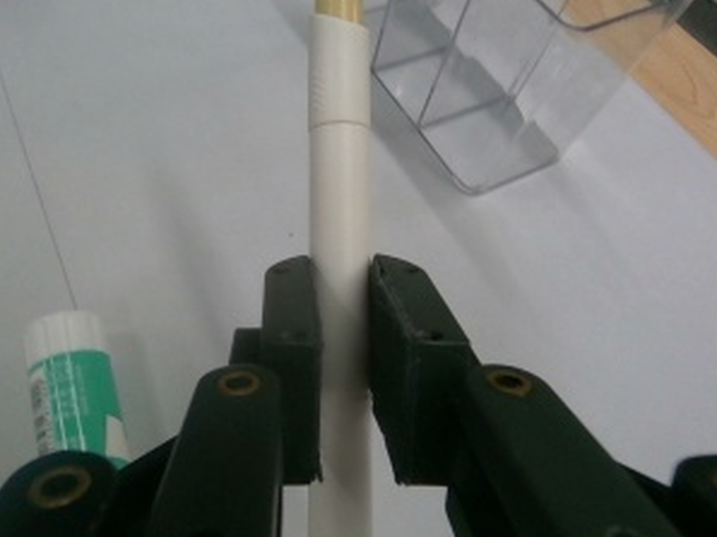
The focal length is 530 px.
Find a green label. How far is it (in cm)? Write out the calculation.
Location: (73, 398)
Edge pixels: (36, 415), (119, 406)
Span in pixels = sqrt((119 - 36)^2 + (415 - 406)^2) = 83 px
Real span ≈ 2.3 cm
Depth = focal length * real span / span in pixels = 530 * 2.3 / 83 = 14.7 cm
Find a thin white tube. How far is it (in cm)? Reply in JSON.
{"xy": [340, 37], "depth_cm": 9.2}
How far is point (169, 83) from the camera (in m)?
0.247
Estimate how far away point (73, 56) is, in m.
0.250
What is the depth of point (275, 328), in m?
0.080
